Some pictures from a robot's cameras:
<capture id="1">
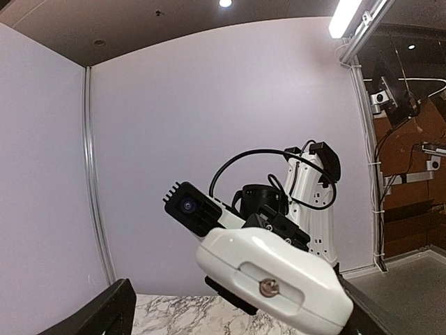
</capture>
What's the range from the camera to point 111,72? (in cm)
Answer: 83.5 centimeters.
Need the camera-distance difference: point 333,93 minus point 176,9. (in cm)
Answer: -107.1 centimeters.
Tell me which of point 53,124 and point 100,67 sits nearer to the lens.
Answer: Point 53,124.
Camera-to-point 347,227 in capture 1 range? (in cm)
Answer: 69.4 centimeters.
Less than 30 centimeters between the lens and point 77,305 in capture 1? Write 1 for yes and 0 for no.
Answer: 0
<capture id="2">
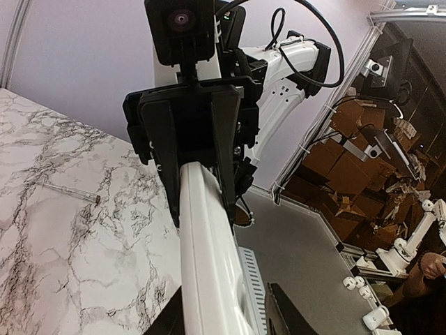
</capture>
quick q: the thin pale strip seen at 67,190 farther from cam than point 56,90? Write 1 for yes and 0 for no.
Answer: 0
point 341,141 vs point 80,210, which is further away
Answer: Point 341,141.
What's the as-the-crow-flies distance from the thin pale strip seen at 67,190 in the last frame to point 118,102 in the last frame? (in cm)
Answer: 35.0 centimeters.
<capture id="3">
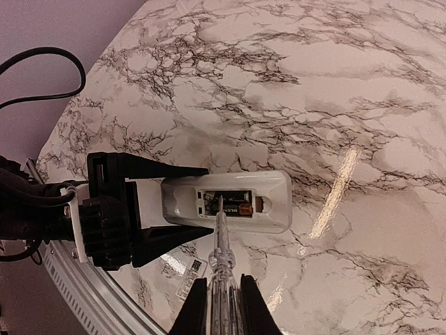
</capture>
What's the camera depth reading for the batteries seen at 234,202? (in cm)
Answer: 19.1 centimeters.
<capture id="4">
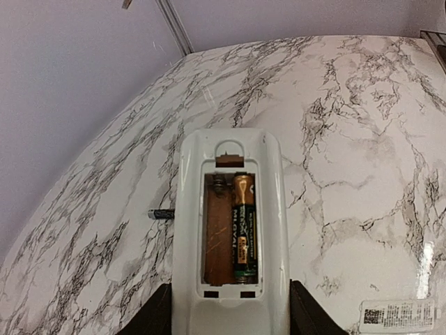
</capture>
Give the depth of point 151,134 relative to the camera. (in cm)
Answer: 40.2 centimeters.
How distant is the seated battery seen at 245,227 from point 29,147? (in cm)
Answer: 56.0 centimeters.
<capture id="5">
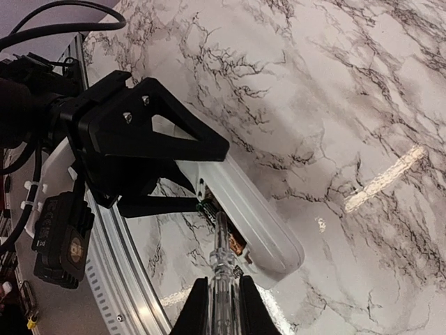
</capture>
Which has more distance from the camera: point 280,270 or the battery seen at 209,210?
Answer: The battery seen at 209,210.
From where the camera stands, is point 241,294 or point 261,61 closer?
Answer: Point 241,294.
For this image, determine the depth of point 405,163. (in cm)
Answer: 15.4 centimeters.
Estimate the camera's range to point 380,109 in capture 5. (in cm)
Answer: 17.0 centimeters.
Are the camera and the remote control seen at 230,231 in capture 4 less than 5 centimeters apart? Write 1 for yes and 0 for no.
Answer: 0
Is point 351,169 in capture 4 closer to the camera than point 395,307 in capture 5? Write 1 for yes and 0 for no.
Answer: 0
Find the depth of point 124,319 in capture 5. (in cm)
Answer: 25.9 centimeters.
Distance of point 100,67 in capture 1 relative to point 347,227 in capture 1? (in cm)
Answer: 114.4 centimeters.
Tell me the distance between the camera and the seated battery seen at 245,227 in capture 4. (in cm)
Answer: 9.1 centimeters.
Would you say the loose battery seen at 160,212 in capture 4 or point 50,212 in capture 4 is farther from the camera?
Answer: Point 50,212 in capture 4.
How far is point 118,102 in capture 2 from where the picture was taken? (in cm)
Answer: 61.0 centimeters.
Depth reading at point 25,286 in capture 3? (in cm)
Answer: 40.7 centimeters.
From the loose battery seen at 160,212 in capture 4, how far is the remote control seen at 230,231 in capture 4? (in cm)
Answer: 17.5 centimeters.
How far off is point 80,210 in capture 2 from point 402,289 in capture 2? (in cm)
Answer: 118.7 centimeters.
